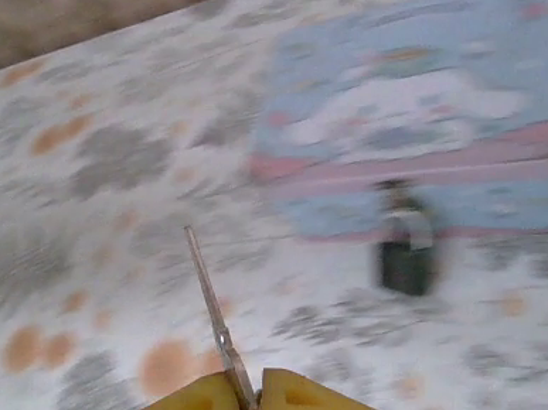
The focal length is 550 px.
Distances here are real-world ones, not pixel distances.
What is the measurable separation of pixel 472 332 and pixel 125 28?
51.5cm

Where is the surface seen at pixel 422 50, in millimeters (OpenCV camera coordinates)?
(84, -88, 318)

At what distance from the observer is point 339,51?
34.7 centimetres

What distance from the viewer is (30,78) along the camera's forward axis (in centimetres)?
67.6

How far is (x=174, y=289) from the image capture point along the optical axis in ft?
1.322

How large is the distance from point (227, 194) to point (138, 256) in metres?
0.087

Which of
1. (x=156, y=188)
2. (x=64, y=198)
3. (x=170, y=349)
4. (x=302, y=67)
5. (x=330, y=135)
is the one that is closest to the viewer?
(x=330, y=135)

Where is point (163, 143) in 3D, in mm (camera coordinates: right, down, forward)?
(-100, -56, 495)

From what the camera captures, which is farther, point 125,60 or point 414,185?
point 125,60

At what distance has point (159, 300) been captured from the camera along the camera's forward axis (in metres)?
0.404

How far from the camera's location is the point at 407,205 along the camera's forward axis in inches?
12.14

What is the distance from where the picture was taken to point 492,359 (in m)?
0.292

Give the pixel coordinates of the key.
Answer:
(215,320)

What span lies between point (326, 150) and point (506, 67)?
10.1 cm

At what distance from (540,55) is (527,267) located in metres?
0.112

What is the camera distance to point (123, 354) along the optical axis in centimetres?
39.2

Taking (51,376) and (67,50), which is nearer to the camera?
(51,376)

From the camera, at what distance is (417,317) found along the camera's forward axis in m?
0.320
